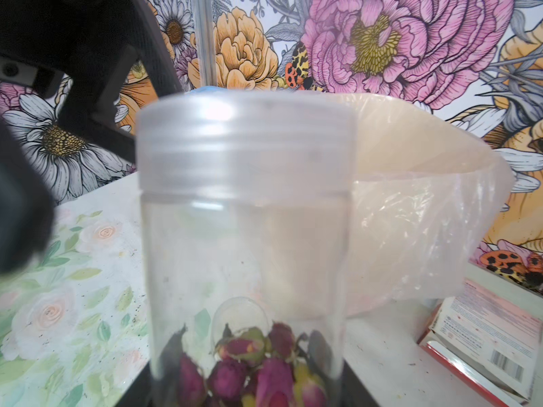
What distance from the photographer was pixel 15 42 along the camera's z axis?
8.5 cm

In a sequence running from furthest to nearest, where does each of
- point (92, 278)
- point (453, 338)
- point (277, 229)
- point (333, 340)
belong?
point (92, 278)
point (453, 338)
point (333, 340)
point (277, 229)

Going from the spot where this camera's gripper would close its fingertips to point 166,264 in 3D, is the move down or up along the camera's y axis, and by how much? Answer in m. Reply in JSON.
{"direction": "up", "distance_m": 0.040}

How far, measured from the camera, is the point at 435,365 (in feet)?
1.126

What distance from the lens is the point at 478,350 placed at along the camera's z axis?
1.062ft

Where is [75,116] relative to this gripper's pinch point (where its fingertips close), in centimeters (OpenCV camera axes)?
(-8.3, -9.4, 0.7)

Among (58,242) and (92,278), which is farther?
(58,242)

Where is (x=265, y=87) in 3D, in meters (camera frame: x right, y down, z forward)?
(-0.022, -0.304, 0.656)

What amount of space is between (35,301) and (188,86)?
64.6cm

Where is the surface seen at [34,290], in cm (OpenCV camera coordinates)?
(-42.1, 14.3, 34.9)

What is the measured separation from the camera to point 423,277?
0.660 feet

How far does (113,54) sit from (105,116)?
2.6 cm

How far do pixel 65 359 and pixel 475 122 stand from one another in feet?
2.399

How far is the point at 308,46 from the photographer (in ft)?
1.777

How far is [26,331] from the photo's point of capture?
11.90 inches

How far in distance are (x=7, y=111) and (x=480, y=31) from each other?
84.9 cm

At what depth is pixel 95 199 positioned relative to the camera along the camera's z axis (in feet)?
1.733

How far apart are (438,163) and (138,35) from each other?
0.299 m

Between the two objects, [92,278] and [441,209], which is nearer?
[441,209]

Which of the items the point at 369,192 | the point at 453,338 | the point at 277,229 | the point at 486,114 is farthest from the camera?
the point at 486,114

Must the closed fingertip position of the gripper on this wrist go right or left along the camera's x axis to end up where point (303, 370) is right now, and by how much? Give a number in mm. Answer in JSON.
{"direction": "right", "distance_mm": 19}

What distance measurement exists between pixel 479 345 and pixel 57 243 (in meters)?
0.733

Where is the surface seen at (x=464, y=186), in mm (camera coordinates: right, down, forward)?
(148, -12, 198)

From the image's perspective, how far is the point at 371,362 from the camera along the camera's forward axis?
33.5 cm

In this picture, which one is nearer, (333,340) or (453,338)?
(333,340)

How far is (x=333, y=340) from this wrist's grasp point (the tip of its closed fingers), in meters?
0.262

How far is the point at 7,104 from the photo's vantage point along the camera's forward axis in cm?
40.8
